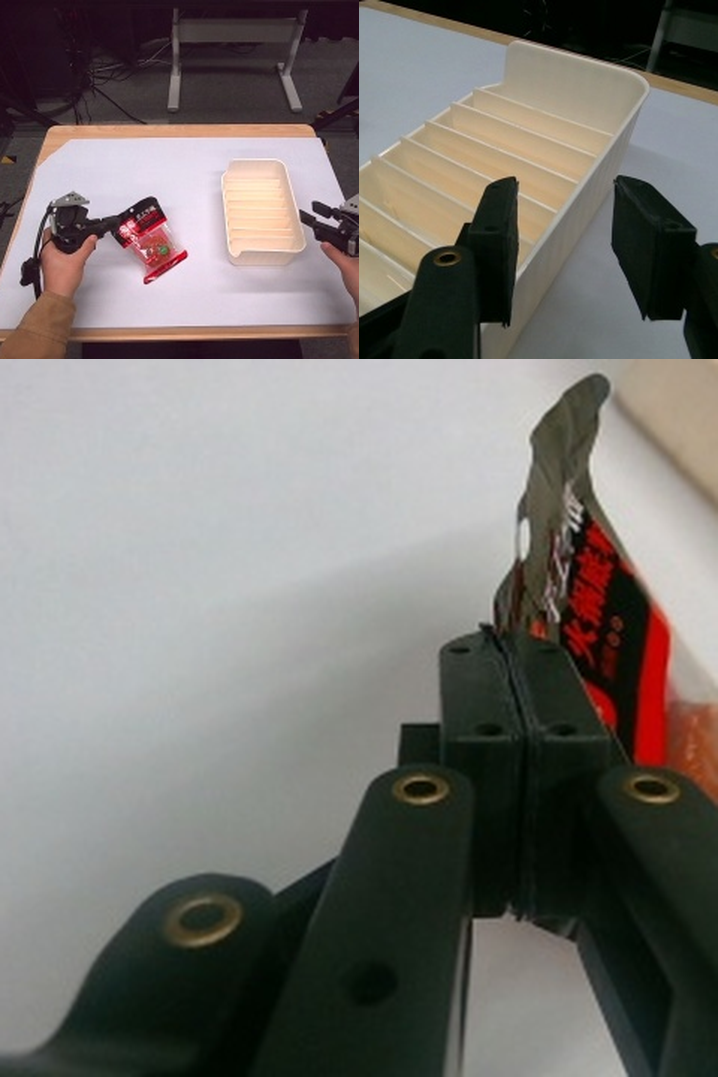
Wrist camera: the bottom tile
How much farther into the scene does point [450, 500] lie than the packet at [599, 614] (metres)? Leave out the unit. 0.127
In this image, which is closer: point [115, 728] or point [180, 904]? point [180, 904]
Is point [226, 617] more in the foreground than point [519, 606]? No
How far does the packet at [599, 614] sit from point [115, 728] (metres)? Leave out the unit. 0.123
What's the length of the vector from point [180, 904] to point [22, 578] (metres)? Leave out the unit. 0.160
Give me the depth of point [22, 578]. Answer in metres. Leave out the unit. 0.195
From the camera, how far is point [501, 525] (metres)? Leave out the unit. 0.257
